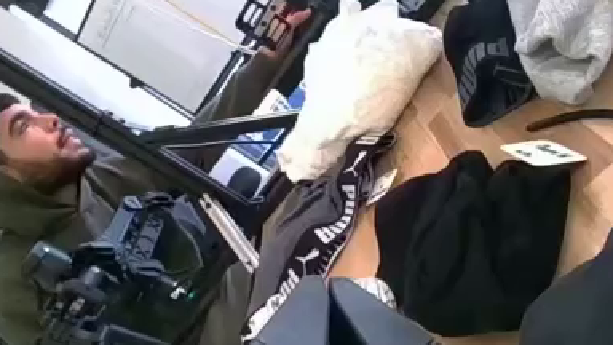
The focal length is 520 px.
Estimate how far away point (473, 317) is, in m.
0.299
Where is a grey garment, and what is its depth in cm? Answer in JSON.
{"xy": [569, 23], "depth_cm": 31.4}
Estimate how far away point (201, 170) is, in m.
0.853
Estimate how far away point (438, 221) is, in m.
0.331
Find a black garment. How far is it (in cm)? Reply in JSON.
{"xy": [470, 221], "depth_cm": 31.7}
